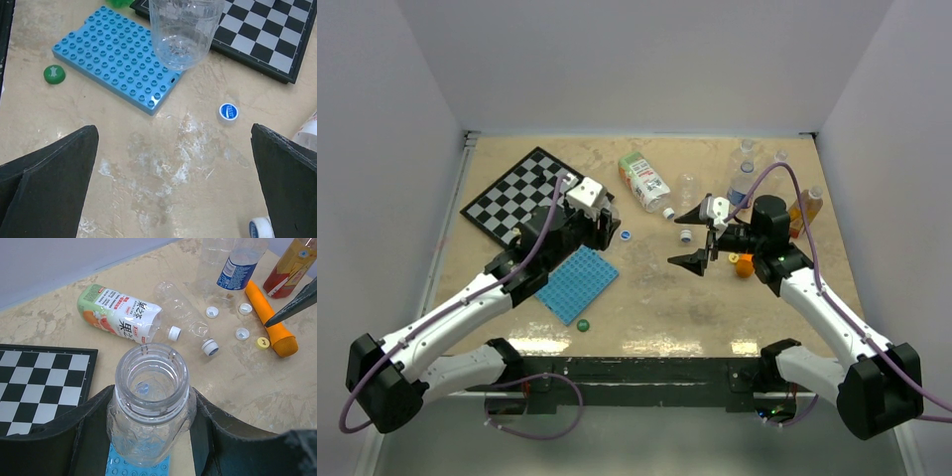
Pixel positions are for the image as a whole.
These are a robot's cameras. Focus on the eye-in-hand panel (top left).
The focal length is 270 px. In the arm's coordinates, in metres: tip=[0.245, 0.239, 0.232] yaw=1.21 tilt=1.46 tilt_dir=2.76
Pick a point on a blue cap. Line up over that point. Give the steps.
Blue cap: pixel (227, 112)
Where the gripper would land: (151, 207)
Error right in the picture ≈ 0.105 m
Error up in the picture ≈ 0.134 m
Picture right, in the arm's axes = (cos(yaw), sin(yaw)) = (cos(1.21), sin(1.21)) = (0.353, 0.936)
Picture up, in the arm's axes = (-sin(yaw), cos(yaw)) = (-0.936, 0.353)
Move = error right × picture right + error up × picture up = 0.105 × (0.353, 0.936) + 0.134 × (-0.936, 0.353) = (-0.088, 0.146) m
Goal = tip + move = (0.245, 0.239) + (-0.088, 0.146) = (0.157, 0.385) m
Length of the move = √((-0.088)² + 0.146²) = 0.170 m
Already lined up (within 0.02 m)? 0.170 ≥ 0.02, so no
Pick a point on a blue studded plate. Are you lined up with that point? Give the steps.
Blue studded plate: pixel (116, 60)
Where the gripper would land: (151, 207)
Error right in the picture ≈ -0.066 m
Error up in the picture ≈ 0.206 m
Picture right, in the arm's axes = (cos(yaw), sin(yaw)) = (cos(1.21), sin(1.21)) = (0.353, 0.936)
Picture up, in the arm's axes = (-sin(yaw), cos(yaw)) = (-0.936, 0.353)
Move = error right × picture right + error up × picture up = -0.066 × (0.353, 0.936) + 0.206 × (-0.936, 0.353) = (-0.216, 0.011) m
Goal = tip + move = (0.245, 0.239) + (-0.216, 0.011) = (0.029, 0.250) m
Length of the move = √((-0.216)² + 0.011²) = 0.216 m
Lined up (within 0.02 m)? 0.216 ≥ 0.02, so no
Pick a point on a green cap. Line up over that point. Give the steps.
Green cap: pixel (55, 73)
Where the gripper would land: (151, 207)
Error right in the picture ≈ -0.154 m
Error up in the picture ≈ 0.179 m
Picture right, in the arm's axes = (cos(yaw), sin(yaw)) = (cos(1.21), sin(1.21)) = (0.353, 0.936)
Picture up, in the arm's axes = (-sin(yaw), cos(yaw)) = (-0.936, 0.353)
Move = error right × picture right + error up × picture up = -0.154 × (0.353, 0.936) + 0.179 × (-0.936, 0.353) = (-0.222, -0.081) m
Goal = tip + move = (0.245, 0.239) + (-0.222, -0.081) = (0.023, 0.158) m
Length of the move = √((-0.222)² + (-0.081)²) = 0.236 m
Already lined up (within 0.02 m)? 0.236 ≥ 0.02, so no
